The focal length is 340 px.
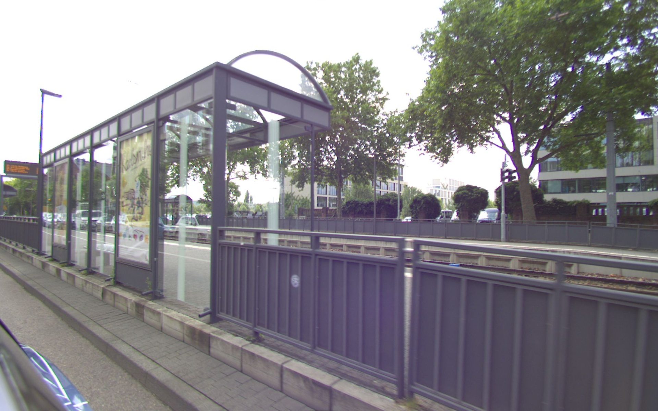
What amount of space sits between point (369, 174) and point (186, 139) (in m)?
26.3

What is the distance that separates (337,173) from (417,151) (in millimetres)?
8475

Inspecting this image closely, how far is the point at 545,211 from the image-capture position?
29.9 m

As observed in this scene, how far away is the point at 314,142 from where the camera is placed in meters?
4.53

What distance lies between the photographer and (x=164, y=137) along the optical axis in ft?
14.4

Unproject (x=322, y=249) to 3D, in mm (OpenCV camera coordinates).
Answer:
(-66, 2112, 16601)

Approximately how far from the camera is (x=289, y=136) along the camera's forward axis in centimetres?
537

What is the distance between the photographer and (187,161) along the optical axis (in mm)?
3848

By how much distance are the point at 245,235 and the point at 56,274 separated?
13899mm

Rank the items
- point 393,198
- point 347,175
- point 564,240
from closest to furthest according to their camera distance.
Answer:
1. point 564,240
2. point 347,175
3. point 393,198

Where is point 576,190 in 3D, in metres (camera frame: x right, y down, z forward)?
(44.79, -2.32, 60.63)

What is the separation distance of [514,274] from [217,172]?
10.0 meters

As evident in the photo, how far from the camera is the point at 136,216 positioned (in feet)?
15.2

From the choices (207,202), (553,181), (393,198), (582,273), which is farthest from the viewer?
(553,181)

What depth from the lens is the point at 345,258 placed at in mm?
14299

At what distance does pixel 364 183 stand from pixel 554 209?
16480 mm

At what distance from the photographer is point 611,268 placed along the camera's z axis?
31.5 ft

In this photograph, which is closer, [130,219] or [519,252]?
[130,219]

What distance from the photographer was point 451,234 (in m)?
16.8

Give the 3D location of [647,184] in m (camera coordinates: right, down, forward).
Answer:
(47.89, -2.83, 50.58)

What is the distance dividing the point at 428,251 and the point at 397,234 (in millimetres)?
5725

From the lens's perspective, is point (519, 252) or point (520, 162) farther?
point (520, 162)

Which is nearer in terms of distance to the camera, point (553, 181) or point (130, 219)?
point (130, 219)
